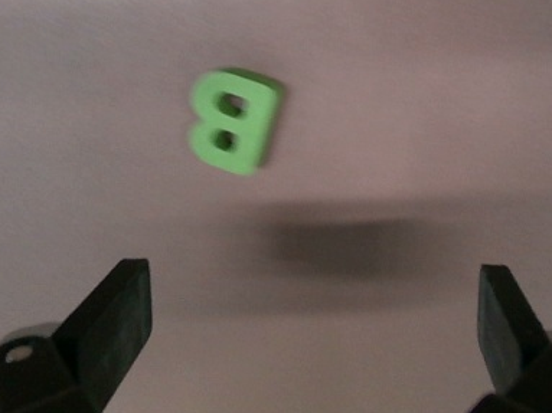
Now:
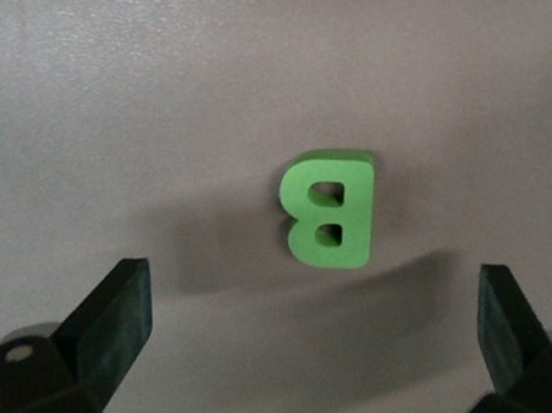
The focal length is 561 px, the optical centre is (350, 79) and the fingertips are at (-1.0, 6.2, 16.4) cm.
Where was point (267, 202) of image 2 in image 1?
[182, 97]
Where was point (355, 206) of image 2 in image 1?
[253, 122]
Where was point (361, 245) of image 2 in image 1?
[249, 156]
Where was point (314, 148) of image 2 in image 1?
[235, 66]
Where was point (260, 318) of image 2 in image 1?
[150, 194]
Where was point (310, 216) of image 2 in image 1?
[212, 119]
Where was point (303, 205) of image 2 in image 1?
[209, 108]
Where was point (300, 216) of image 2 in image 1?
[203, 117]
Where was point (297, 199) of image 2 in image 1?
[206, 102]
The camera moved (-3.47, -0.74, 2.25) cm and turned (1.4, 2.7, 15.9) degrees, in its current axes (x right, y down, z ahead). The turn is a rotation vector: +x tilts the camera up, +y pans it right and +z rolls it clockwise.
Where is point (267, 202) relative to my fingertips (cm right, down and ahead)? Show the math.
Same point in image 1: (182, 97)
Lens distortion: small
Without the rotation = (182, 97) rotated by (-1.4, -2.7, -15.9) degrees = (166, 161)
Disparity in x = 166 - 267 = -101 px
Pixels from centre = 166 - 350 = -184 px
Depth = (focal length × move right - pixels from centre × move ahead) / disparity = (561 × (-3.47) - (-184) × 2.25) / (-101) = (-1946.67 - (-414)) / (-101) = -1532.67 / (-101) = 15.2 cm
Right of the camera = (x - centre x) × depth / focal length = (267 - 350) × 15.2 / 561 = -2.2 cm
Down from the camera = (y - centre y) × depth / focal length = (202 - 79) × 15.2 / 561 = 3.3 cm
From the fingertips = (right, down, depth) - fingertips = (-2.2, 3.3, 15.2) - (-1.0, 6.2, 16.4) = (-1.2, -2.9, -1.2) cm
Would closing now pinch that exact spot? no
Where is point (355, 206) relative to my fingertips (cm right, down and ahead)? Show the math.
Same point in image 1: (253, 122)
Lens distortion: small
Without the rotation = (253, 122) rotated by (-1.4, -2.7, -15.9) degrees = (243, 165)
Disparity in x = 243 - 355 = -112 px
Pixels from centre = 243 - 350 = -107 px
Depth = (focal length × move right - pixels from centre × move ahead) / disparity = (561 × (-3.47) - (-107) × 2.25) / (-112) = (-1946.67 - (-240.75)) / (-112) = -1705.92 / (-112) = 15.2 cm
Right of the camera = (x - centre x) × depth / focal length = (355 - 350) × 15.2 / 561 = 0.1 cm
Down from the camera = (y - centre y) × depth / focal length = (206 - 79) × 15.2 / 561 = 3.4 cm
From the fingertips = (right, down, depth) - fingertips = (0.1, 3.4, 15.2) - (-1.0, 6.2, 16.4) = (1.1, -2.8, -1.2) cm
Would closing now pinch that exact spot? no
